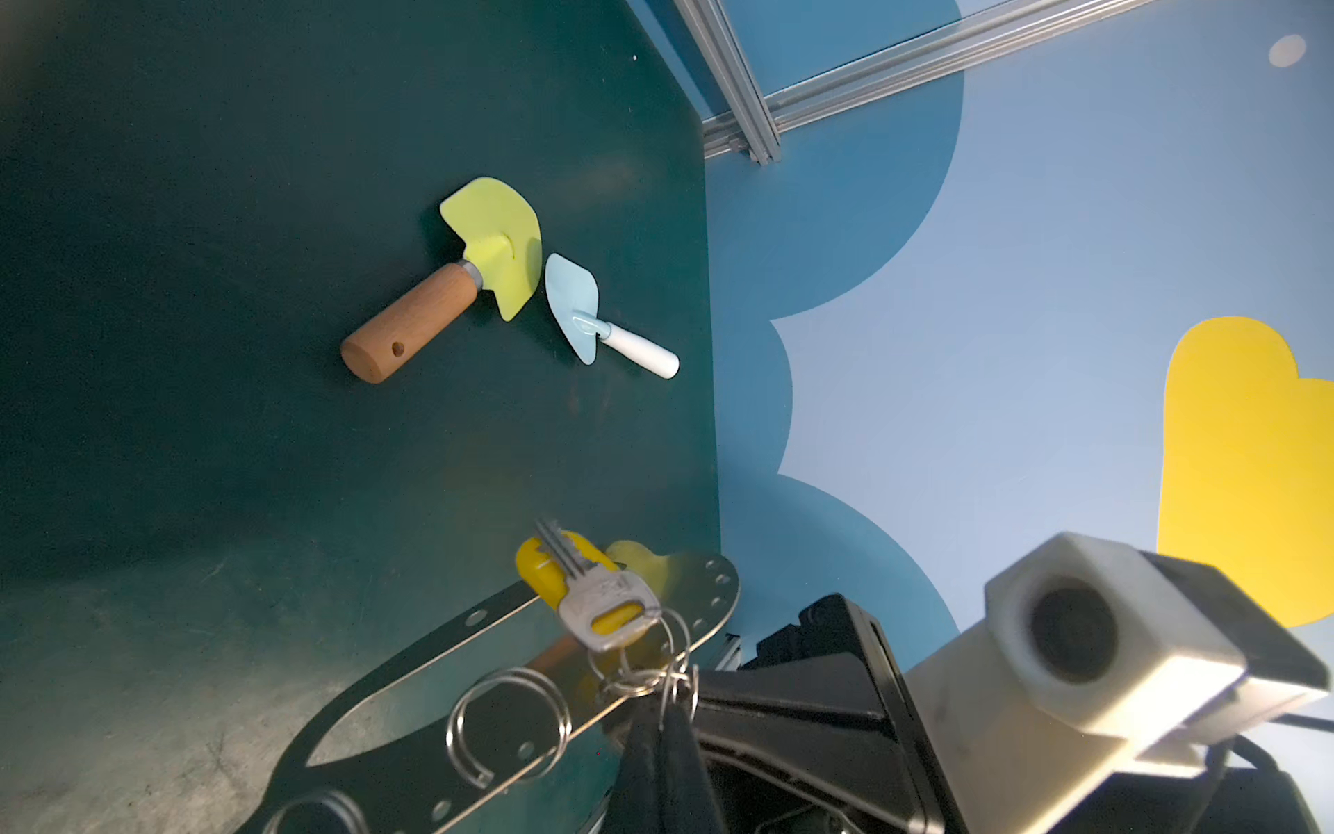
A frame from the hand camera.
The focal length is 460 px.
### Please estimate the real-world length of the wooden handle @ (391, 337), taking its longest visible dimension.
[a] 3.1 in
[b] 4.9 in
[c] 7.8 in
[a] 3.1 in

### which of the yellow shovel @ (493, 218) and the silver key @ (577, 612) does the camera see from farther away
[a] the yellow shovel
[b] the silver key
[a] the yellow shovel

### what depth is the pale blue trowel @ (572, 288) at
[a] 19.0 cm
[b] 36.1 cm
[b] 36.1 cm

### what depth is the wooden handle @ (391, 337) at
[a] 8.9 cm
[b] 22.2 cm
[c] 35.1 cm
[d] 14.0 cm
[b] 22.2 cm

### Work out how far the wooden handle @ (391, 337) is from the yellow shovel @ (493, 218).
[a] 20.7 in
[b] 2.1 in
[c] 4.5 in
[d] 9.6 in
[c] 4.5 in

